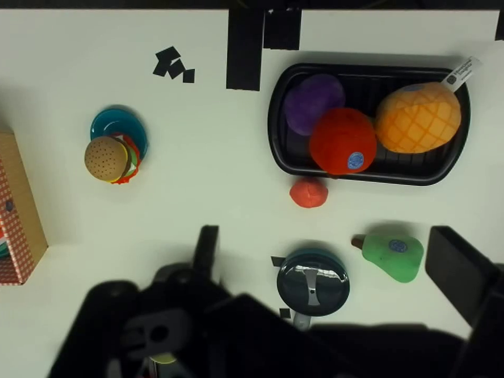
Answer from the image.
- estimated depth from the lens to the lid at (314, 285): 59.9 centimetres
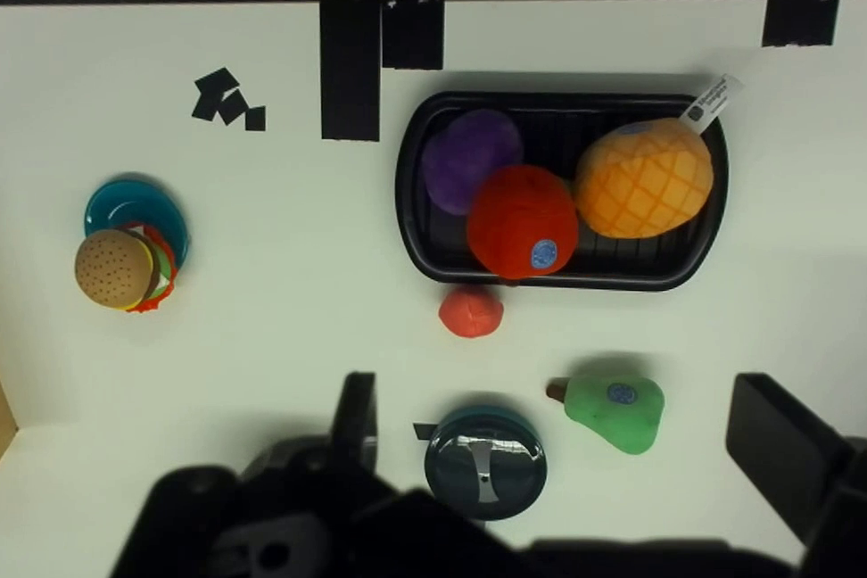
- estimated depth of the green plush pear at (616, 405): 54.1 centimetres
